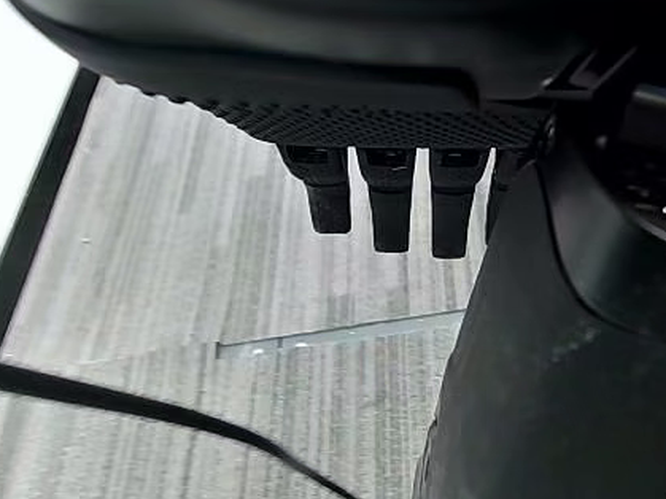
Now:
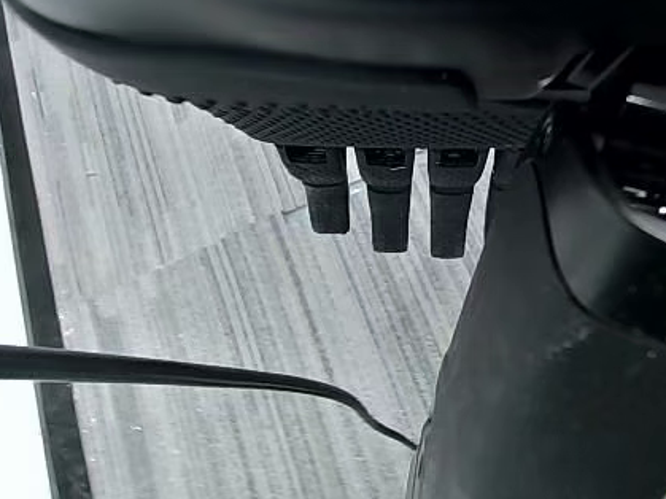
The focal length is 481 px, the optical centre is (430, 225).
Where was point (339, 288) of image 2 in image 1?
[231, 462]
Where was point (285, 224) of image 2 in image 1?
[215, 359]
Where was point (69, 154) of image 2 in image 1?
[81, 216]
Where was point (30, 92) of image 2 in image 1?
[84, 149]
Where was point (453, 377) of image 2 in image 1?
on the gripper
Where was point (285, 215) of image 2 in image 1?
[220, 348]
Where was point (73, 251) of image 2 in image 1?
[34, 315]
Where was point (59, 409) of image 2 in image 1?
out of view
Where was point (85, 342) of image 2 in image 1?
out of view
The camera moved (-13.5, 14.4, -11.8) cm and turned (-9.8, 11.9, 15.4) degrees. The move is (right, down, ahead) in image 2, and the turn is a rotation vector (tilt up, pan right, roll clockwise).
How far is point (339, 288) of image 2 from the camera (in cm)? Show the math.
Same point in image 1: (231, 462)
Lens distortion: small
Corrected for the turn = (231, 462) rotated by (9.8, -11.9, -15.4) degrees = (188, 442)
Disparity in y = 442 − 288 = 154 px
Pixels from centre = 442 − 225 = 217 px
Depth = (focal length × move down − pixels from centre × move ahead) ÷ disparity = (481 × 14.4 − 217 × (-11.8)) ÷ 154 = (6926.4 − (-2560.6)) ÷ 154 = 9487 ÷ 154 = 61.6 cm
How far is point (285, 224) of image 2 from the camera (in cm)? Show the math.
Same point in image 1: (215, 359)
Lens distortion: small
Corrected for the turn = (215, 359) rotated by (9.8, -11.9, -15.4) degrees = (133, 353)
Disparity in x = 133 − 285 = -152 px
Pixels from centre = 133 − 430 = -297 px
Depth = (focal length × move right − pixels from centre × move ahead) ÷ disparity = (481 × (-13.5) − (-297) × (-11.8)) ÷ (-152) = (-6493.5 − 3504.6) ÷ (-152) = -9998.1 ÷ (-152) = 65.8 cm
